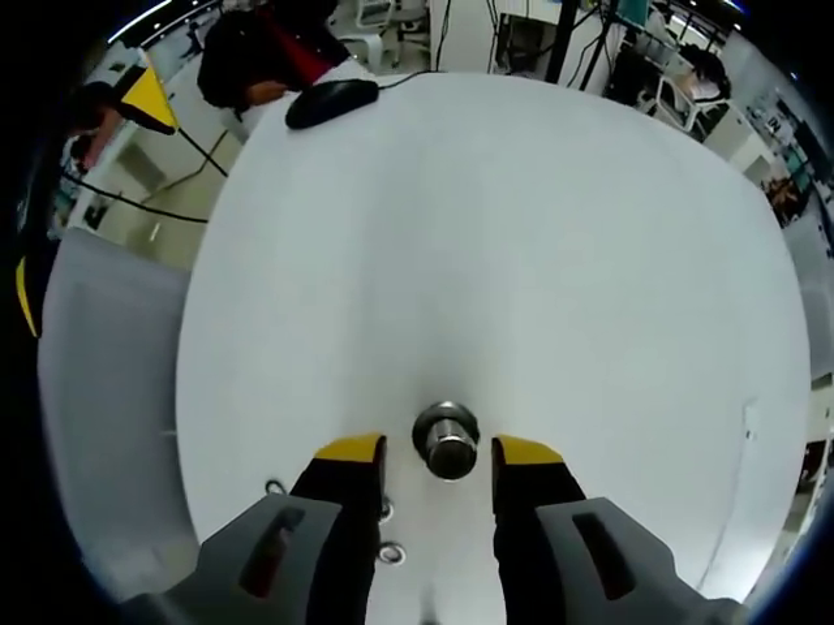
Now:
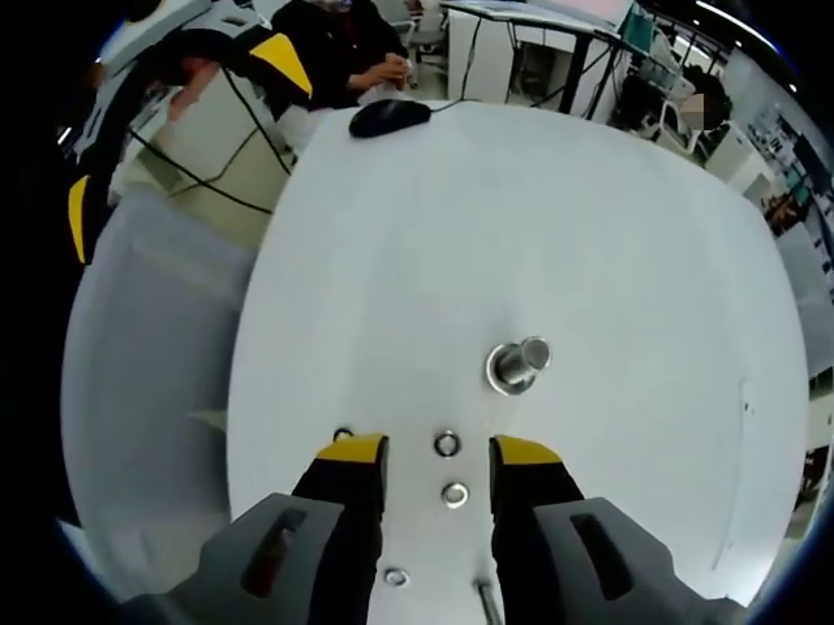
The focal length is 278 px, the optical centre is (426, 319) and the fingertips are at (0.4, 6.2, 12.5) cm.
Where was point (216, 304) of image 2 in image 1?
[159, 325]
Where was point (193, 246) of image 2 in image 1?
[129, 274]
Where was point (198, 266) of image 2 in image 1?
[137, 291]
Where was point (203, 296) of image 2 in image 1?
[146, 319]
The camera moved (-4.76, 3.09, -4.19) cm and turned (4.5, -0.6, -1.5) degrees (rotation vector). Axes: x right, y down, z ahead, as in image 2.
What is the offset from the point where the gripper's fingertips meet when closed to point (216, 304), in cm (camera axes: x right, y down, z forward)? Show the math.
In image 1: (159, 325)
Lens distortion: too large to triangulate
Depth by eye ≈ 21.1 cm
Right of the camera ≈ -20.1 cm
Down from the camera ≈ -1.5 cm
Offset = (right, down, depth) − fingertips = (-20.1, -1.5, 21.1) − (0.4, 6.2, 12.5) = (-20.5, -7.7, 8.6) cm
Between the fingers? no
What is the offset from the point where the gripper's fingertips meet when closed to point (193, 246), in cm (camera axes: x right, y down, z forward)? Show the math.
In image 1: (129, 274)
Lens distortion: too large to triangulate
Depth by eye ≈ 18.1 cm
Right of the camera ≈ -21.4 cm
Down from the camera ≈ -6.7 cm
Offset = (right, down, depth) − fingertips = (-21.4, -6.7, 18.1) − (0.4, 6.2, 12.5) = (-21.8, -12.9, 5.6) cm
Between the fingers? no
